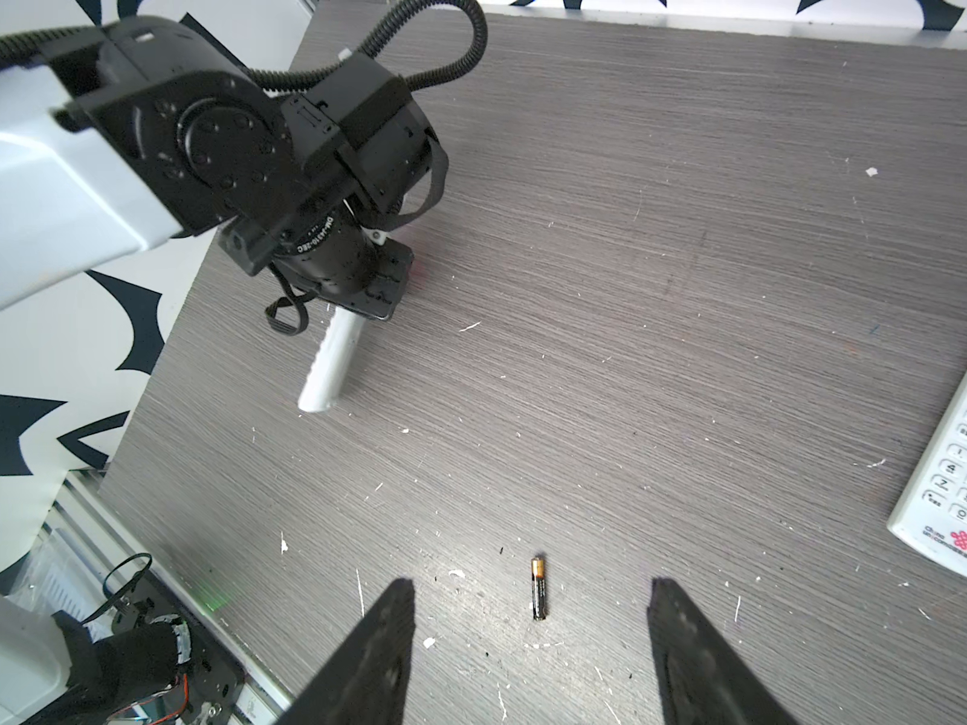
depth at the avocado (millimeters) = Not found
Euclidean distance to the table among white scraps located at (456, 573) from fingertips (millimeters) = 305
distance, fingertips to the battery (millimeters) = 267
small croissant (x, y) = Not in this picture
